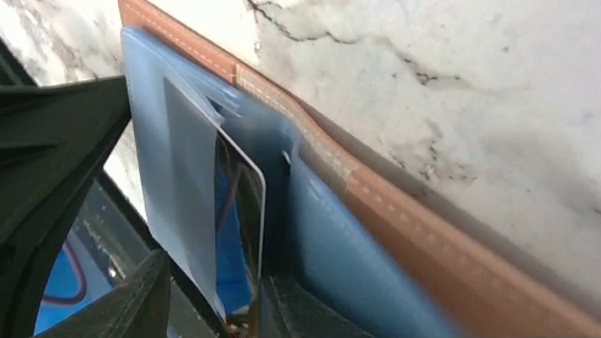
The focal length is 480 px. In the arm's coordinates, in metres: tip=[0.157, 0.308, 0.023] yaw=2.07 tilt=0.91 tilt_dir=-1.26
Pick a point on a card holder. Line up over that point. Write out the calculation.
Card holder: at (315, 237)
Going straight down, the gripper lands at: (221, 255)
Gap right in the picture ≈ 0.032 m
Gap up in the picture ≈ 0.032 m
Picture right, in the arm's axes = (cos(yaw), sin(yaw)) = (cos(2.07), sin(2.07)) = (-0.479, 0.878)
Picture up, in the arm's axes = (-sin(yaw), cos(yaw)) = (-0.878, -0.479)
Move = gap right × picture right + gap up × picture up = 0.032 × (-0.479, 0.878) + 0.032 × (-0.878, -0.479) = (-0.043, 0.013) m
New position = tip + move = (0.157, 0.308) + (-0.043, 0.013) = (0.114, 0.321) m
Distance to move = √((-0.043)² + 0.013²) = 0.045 m
Lined up to begin with (within 0.02 m)? 0.045 ≥ 0.02, so no
